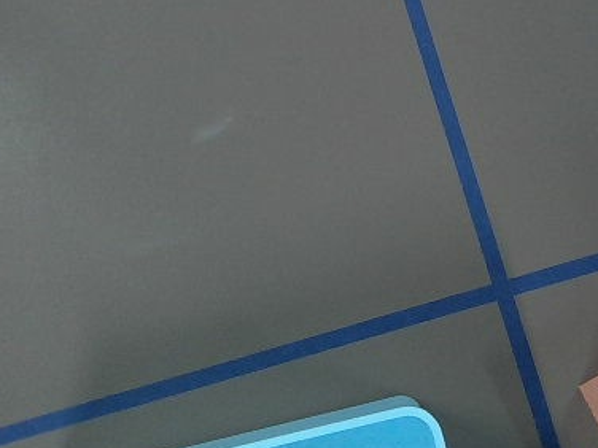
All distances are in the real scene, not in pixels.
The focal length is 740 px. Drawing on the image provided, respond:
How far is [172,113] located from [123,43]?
0.056m

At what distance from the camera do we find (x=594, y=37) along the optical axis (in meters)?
0.432

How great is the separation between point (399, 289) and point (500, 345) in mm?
67

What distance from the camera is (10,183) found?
0.478 metres

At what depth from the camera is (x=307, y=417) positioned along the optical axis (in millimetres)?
441

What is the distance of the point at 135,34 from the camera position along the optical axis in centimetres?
47.4

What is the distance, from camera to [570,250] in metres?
0.426

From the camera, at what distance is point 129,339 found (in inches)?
18.11

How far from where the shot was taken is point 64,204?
1.549ft

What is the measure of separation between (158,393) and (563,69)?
0.312 meters

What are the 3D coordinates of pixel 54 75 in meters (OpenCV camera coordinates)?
(-0.153, -0.094, 0.479)

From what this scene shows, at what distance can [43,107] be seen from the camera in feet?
1.571

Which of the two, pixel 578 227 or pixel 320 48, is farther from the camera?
pixel 320 48

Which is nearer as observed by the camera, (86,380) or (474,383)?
(474,383)

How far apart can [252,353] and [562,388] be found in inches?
7.16

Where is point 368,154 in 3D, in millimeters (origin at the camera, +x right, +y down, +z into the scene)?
(42, -42, 447)

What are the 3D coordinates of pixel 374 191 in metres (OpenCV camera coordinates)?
(0.046, -0.020, 0.445)

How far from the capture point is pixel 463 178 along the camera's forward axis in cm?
43.8

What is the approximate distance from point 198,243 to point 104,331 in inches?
2.96

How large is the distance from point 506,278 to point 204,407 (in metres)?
0.193

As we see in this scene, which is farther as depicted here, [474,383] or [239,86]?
[239,86]
